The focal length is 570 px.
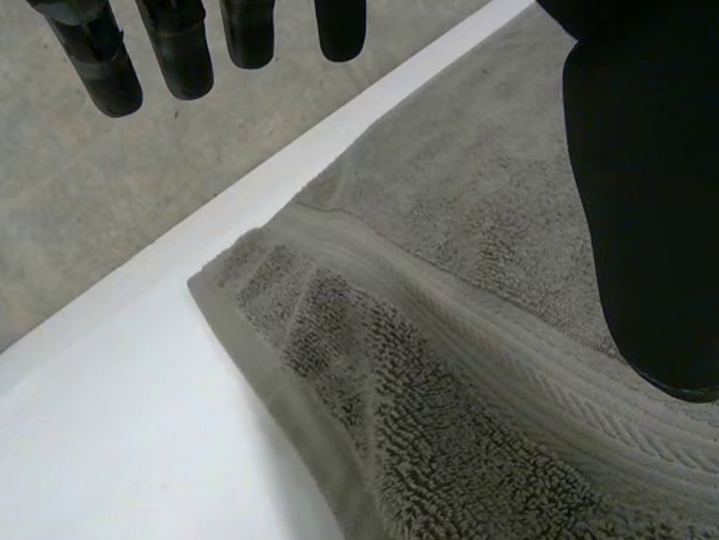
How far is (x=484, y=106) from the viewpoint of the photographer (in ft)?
1.242

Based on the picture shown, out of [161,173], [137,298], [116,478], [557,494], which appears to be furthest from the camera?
[161,173]

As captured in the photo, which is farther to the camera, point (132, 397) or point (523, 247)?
point (132, 397)

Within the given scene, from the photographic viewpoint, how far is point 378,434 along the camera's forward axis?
182 millimetres

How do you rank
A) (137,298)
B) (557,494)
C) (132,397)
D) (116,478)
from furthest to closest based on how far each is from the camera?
(137,298) > (132,397) > (116,478) > (557,494)

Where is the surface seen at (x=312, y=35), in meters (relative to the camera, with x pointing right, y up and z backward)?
(-0.055, 0.275, -0.658)

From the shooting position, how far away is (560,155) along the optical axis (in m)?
0.279

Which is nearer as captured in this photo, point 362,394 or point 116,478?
point 362,394

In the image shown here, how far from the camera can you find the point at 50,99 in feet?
1.903

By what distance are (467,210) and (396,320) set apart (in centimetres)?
8.2

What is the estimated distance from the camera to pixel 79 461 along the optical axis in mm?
311

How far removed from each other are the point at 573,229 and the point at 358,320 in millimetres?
98

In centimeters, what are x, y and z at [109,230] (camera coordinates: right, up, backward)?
(-28.2, 4.5, -63.6)

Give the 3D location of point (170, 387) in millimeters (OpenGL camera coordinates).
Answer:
(-107, -66, -318)

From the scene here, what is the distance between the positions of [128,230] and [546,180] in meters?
0.516

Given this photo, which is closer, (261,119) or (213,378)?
(213,378)

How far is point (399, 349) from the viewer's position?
0.212m

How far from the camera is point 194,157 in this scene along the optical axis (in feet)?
2.127

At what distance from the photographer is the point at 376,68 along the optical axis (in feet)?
2.293

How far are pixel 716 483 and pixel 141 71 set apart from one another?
0.628 m

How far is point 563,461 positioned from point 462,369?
50mm

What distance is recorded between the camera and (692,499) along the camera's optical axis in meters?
0.125

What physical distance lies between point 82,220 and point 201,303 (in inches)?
12.75
